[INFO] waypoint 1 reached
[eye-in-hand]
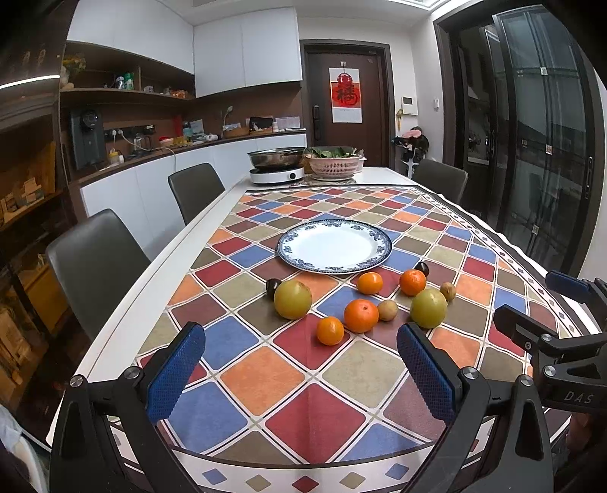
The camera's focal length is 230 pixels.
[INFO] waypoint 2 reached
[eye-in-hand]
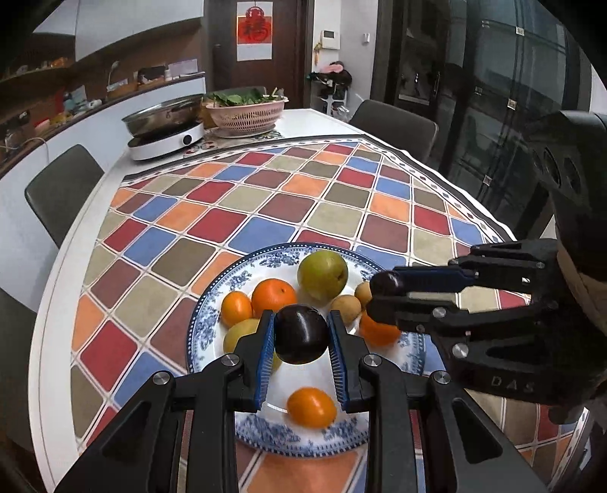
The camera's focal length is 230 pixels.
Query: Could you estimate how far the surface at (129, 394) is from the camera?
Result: 147mm
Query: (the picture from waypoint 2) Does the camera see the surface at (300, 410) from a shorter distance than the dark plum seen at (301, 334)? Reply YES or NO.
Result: NO
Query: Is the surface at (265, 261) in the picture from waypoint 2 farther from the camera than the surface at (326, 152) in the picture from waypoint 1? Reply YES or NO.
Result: NO
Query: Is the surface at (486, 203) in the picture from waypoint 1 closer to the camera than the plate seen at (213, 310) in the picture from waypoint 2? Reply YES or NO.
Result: NO
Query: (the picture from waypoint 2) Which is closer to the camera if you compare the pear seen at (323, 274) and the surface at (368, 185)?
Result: the pear seen at (323, 274)
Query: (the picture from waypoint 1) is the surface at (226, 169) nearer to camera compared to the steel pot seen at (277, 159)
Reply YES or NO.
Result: NO
